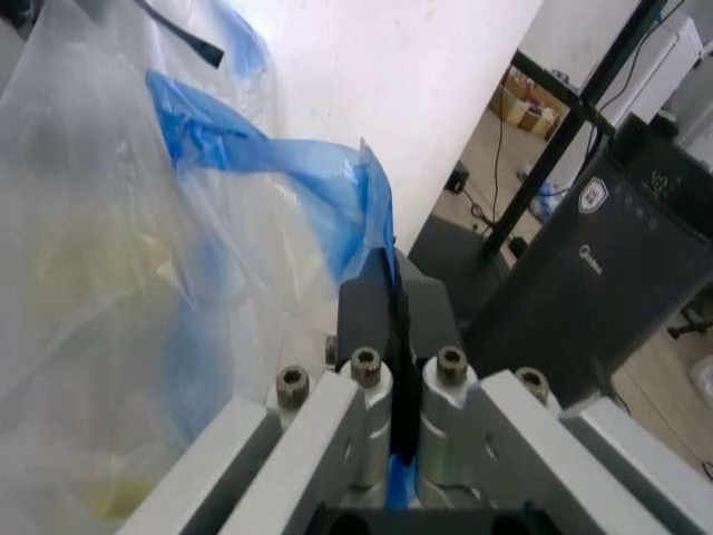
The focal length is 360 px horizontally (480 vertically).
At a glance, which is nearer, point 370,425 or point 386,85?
point 370,425

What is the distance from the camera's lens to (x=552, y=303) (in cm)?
58.8

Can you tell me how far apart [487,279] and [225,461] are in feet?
4.335

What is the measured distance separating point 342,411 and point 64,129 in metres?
0.253

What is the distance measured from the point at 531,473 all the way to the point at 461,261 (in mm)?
1258

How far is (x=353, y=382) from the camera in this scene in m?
0.077

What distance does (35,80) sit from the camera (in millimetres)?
206

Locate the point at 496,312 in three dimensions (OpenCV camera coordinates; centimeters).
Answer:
(26.6, 6.1, 67.6)

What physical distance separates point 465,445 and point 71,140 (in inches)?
10.70

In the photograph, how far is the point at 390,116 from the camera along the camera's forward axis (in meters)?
0.430

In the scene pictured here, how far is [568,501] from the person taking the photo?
0.057 metres

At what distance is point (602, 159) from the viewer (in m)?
0.558

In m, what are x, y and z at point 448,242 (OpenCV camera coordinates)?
(0.338, -0.072, 1.299)

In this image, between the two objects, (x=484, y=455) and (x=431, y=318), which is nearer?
(x=484, y=455)

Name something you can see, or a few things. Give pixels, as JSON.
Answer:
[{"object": "garbage bag", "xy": [123, 256]}]

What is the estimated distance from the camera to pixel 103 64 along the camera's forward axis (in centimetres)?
22.4

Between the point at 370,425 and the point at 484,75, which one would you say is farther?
the point at 484,75

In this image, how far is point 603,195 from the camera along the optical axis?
549 mm
